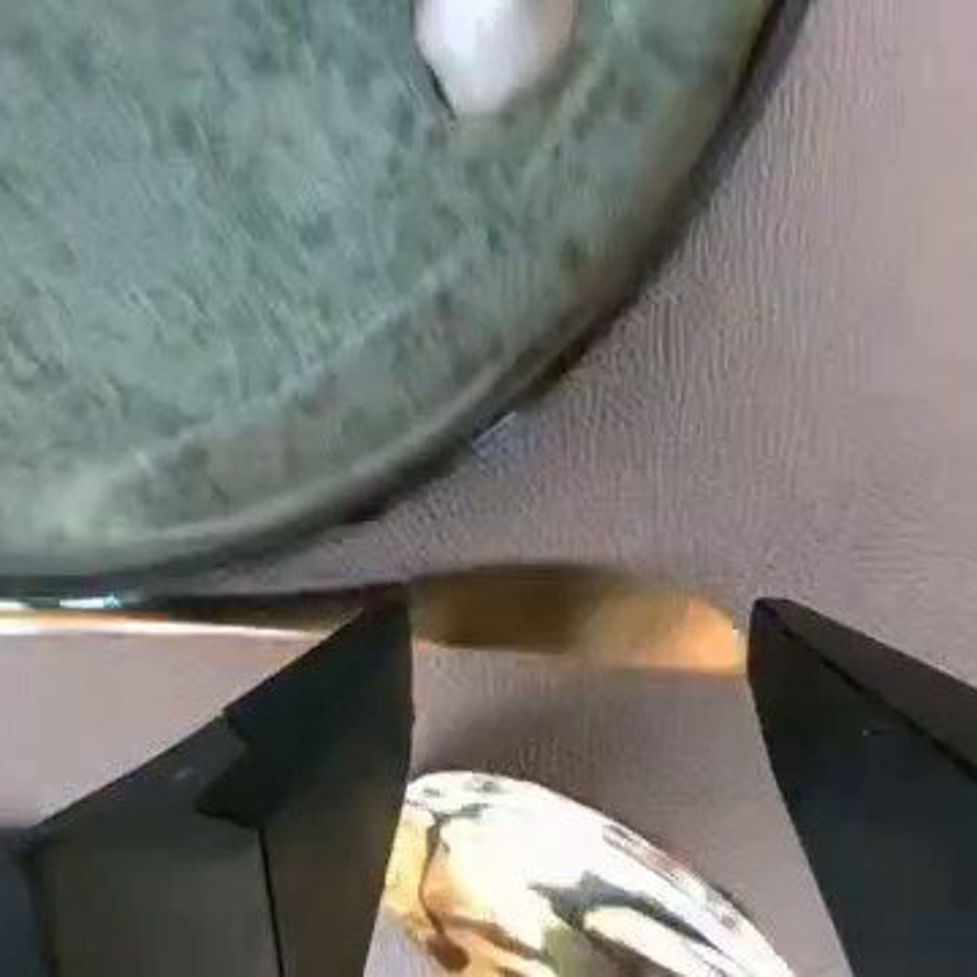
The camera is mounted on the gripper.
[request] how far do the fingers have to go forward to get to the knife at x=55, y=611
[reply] I'd say 1.2 in.
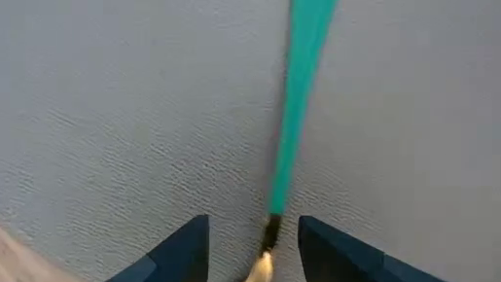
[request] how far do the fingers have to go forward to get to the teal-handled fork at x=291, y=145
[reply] I'd say 0.8 in.
